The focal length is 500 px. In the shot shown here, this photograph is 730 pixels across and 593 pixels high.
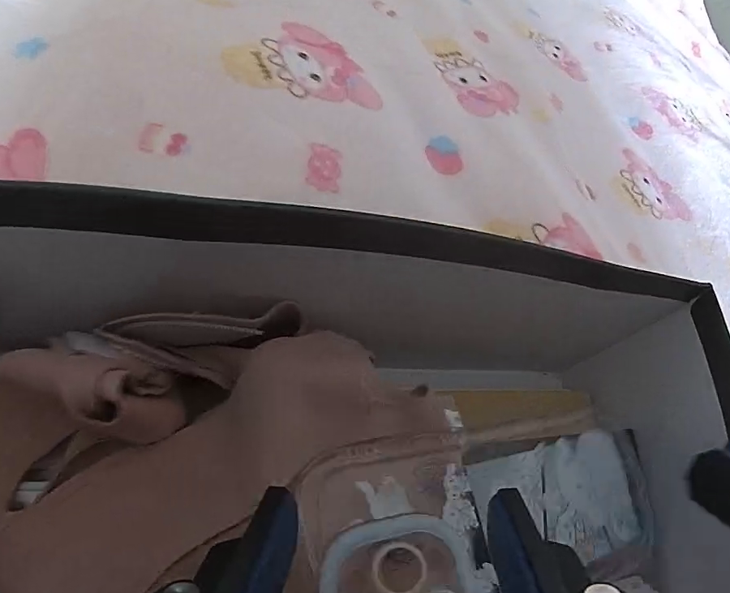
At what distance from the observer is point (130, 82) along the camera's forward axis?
226mm

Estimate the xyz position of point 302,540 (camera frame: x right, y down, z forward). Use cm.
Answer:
(-1.9, 7.1, 13.3)

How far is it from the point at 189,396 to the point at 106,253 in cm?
5.3

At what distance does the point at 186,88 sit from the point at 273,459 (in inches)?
7.98

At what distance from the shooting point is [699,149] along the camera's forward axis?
0.449 meters

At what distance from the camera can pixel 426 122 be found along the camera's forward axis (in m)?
0.317

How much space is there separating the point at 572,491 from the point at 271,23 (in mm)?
322

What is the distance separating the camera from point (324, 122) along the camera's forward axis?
27.3cm

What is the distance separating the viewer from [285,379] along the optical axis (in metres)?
0.152

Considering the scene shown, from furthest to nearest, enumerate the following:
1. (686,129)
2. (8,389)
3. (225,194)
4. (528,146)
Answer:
(686,129) → (528,146) → (225,194) → (8,389)

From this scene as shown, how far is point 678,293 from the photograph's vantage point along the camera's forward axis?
0.193 metres

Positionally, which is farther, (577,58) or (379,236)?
(577,58)

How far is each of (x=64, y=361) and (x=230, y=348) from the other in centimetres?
5.2

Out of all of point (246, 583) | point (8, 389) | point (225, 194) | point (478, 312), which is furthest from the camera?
point (225, 194)

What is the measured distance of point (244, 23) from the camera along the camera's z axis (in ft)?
0.932

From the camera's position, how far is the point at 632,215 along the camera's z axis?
1.232 feet

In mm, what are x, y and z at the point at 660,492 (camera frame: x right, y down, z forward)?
(147, 93, 201)

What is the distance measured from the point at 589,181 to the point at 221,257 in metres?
0.343

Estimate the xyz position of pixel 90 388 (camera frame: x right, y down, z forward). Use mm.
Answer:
(-71, 21, 113)

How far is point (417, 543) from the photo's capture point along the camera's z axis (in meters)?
0.140

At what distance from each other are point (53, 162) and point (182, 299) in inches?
4.87

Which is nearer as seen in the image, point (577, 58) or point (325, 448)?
point (325, 448)

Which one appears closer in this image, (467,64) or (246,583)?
(246,583)
